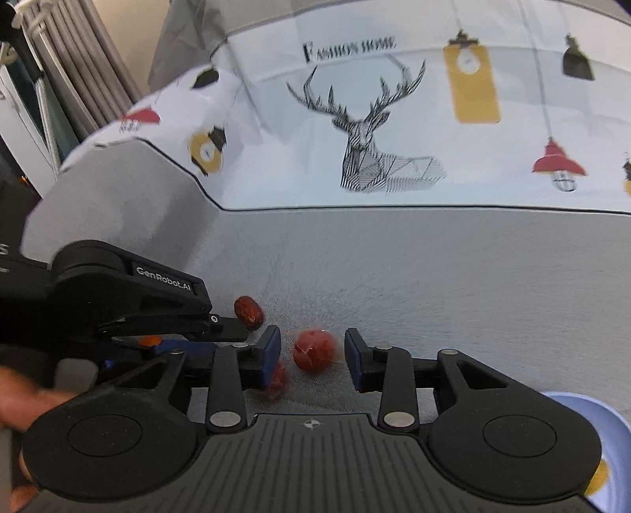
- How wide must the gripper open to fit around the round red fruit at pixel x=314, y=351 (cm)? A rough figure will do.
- 3 centimeters
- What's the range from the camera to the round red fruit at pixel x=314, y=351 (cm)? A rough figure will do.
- 19 centimeters
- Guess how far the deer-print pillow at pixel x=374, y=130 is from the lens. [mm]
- 343 millimeters
